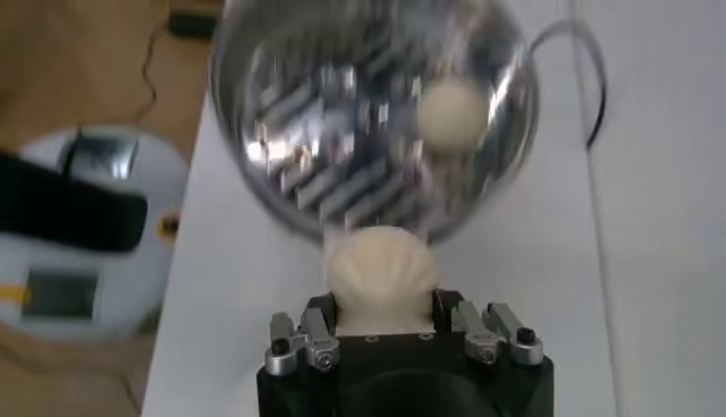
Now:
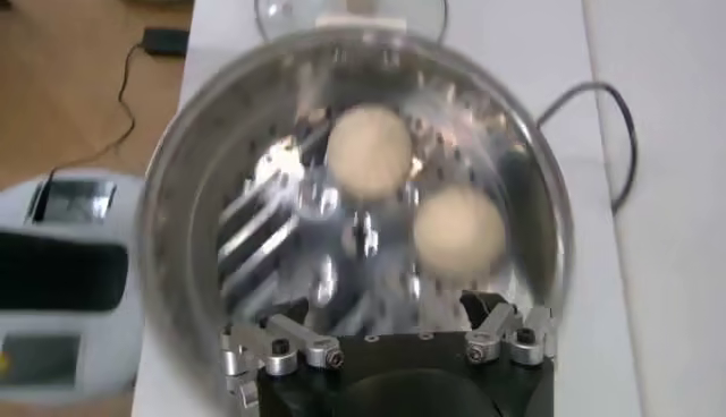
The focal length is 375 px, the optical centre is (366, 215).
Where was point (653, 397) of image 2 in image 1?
[617, 300]
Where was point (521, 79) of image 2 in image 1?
hidden
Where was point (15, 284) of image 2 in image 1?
[48, 215]
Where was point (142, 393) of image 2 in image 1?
[176, 267]
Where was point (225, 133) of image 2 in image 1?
[269, 28]
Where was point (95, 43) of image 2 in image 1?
[123, 23]
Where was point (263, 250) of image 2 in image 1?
[294, 122]
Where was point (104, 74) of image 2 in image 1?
[129, 51]
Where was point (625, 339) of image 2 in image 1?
[595, 253]
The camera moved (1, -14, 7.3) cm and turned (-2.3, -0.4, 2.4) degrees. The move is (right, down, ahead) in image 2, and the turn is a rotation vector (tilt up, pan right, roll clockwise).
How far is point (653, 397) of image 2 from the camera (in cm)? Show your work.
In image 1: (617, 300)
Lens distortion: small
Without the rotation = (617, 300) rotated by (2.3, 0.4, -2.4) degrees = (622, 274)
Shift in y = 274 - 397 = -123 px
Pixels from centre = 274 - 215 = 59 px
Depth = (focal length × move down - pixels from centre × move ahead) / shift = (375 × (-14) - 59 × 7.3) / (-123) = (-5250 - 430.7) / (-123) = -5680.7 / (-123) = 46.2 cm
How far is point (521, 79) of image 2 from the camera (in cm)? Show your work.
In image 1: hidden, so can't triangulate
Depth ≈ 54.7 cm
